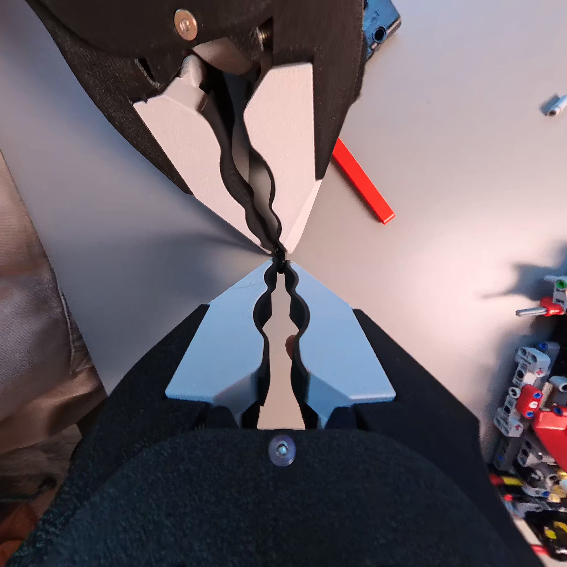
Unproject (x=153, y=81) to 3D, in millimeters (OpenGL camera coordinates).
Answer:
(-43, 67, -79)

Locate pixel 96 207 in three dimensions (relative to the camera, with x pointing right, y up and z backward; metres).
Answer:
(-0.132, 0.054, -0.168)

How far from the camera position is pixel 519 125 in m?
0.139

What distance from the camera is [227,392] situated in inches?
2.54

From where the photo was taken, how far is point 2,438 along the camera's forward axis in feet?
0.668

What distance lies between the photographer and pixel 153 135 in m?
0.093

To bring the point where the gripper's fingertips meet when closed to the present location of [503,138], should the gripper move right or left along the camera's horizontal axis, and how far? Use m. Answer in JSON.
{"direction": "right", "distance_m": 0.131}

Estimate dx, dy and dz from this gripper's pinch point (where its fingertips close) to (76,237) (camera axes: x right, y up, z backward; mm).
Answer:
(-153, 20, -23)

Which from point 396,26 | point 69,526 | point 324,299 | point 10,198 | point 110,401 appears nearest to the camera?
point 69,526

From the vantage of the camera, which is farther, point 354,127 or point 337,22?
point 354,127

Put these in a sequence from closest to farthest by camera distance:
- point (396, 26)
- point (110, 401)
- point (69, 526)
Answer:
point (69, 526)
point (110, 401)
point (396, 26)

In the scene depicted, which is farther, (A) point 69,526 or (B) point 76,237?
(B) point 76,237

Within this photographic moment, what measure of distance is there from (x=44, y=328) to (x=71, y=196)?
4.01 inches

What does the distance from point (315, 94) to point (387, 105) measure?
92 mm

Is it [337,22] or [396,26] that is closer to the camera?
[337,22]

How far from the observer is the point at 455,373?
0.187m

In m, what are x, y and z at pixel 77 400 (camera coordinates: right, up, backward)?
(-0.210, -0.119, -0.243)

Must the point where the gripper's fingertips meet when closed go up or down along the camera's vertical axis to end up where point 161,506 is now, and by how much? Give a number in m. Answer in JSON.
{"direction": "down", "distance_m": 0.054}

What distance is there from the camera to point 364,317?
3.57 inches

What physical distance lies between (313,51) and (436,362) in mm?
206

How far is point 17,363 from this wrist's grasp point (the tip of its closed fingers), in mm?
196

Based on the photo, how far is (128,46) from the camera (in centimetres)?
6.8

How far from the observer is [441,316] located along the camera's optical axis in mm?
175

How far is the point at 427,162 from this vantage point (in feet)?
0.485

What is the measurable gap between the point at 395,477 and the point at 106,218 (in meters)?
0.211

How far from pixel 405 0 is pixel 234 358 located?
0.199 meters

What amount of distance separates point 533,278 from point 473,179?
0.271ft
